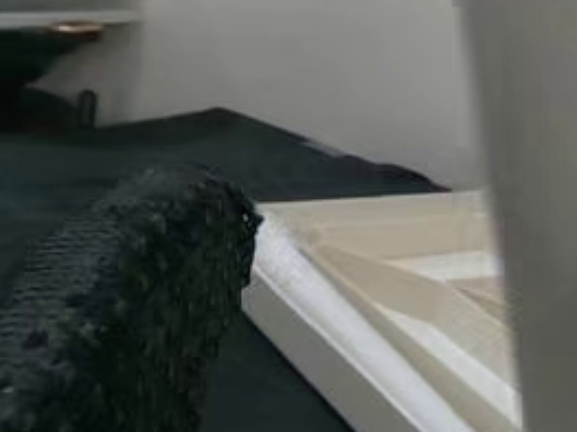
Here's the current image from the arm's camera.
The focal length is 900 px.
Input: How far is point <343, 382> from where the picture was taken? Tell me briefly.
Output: 537 mm or so.
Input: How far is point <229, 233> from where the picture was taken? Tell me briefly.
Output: 99 mm or so.
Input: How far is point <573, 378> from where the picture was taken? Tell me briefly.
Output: 102 mm or so.
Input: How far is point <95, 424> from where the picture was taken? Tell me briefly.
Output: 69 mm or so.
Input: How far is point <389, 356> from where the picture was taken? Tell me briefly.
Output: 540 mm or so.
